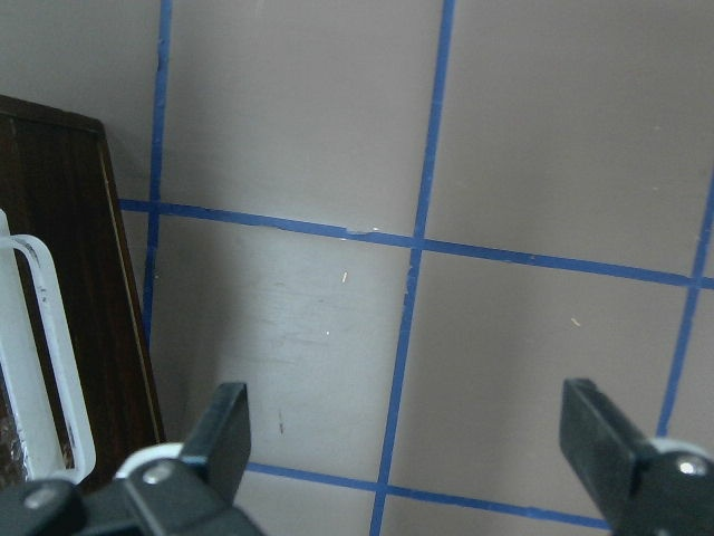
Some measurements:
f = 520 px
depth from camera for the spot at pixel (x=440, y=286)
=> 45.8 cm.
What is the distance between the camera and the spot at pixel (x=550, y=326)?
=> 45.5 cm.
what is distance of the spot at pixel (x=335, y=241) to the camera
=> 45.9 cm.
